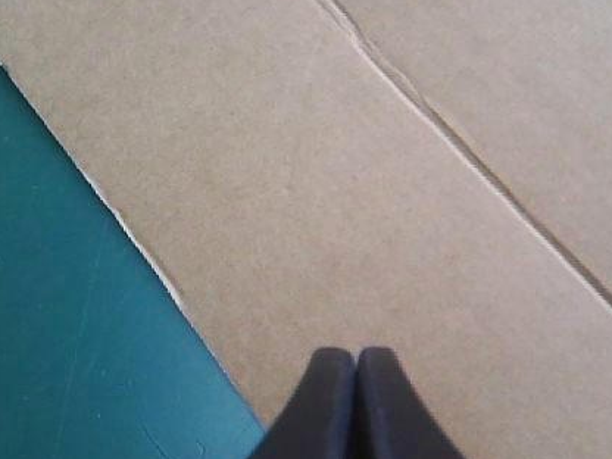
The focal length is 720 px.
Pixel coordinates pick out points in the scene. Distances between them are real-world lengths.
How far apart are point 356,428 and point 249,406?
0.124 metres

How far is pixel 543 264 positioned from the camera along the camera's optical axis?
0.218 meters

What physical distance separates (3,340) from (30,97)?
3.31 inches

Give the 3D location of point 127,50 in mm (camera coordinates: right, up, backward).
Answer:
(-63, 63, -260)

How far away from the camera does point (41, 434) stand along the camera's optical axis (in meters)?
0.225

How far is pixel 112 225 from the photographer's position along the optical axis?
24.3 centimetres

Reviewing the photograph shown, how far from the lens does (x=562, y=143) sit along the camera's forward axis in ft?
0.750

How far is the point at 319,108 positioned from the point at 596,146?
0.297 ft

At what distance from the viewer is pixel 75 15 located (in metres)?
0.267

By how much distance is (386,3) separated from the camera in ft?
0.827

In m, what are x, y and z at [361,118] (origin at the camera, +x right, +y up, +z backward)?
(0.018, 0.037, -0.240)

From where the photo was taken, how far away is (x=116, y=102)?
0.835ft

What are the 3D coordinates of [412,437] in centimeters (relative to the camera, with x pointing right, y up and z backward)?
(1.3, -2.5, -8.9)

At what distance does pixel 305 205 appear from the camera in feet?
0.771

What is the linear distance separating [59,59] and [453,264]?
15.6 centimetres

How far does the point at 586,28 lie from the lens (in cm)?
24.0

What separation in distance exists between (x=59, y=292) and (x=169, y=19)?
0.102 meters

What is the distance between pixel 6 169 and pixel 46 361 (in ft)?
0.222
